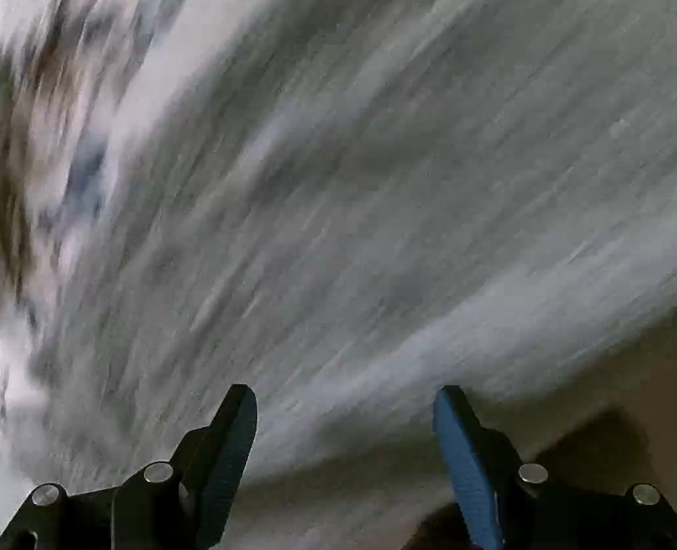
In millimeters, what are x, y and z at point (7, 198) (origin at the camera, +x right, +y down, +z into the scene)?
(-354, -85, 316)

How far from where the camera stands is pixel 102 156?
0.786ft

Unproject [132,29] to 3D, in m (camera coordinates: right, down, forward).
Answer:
(-0.143, -0.171, 0.213)

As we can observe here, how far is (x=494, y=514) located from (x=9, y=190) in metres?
0.47

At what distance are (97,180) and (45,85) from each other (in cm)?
14.2

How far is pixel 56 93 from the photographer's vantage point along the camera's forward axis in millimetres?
256

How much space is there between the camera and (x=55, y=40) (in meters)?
0.25

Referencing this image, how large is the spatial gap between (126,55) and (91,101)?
4.8 centimetres

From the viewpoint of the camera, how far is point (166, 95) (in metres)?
0.21

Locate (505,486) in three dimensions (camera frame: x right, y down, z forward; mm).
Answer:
(36, 45, 73)

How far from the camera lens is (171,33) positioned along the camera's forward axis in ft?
0.66

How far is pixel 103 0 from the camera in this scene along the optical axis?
0.719ft

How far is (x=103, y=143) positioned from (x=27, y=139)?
0.14 meters

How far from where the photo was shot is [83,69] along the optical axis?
238 millimetres

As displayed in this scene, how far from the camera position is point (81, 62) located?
0.781ft

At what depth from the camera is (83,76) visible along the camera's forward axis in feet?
0.78
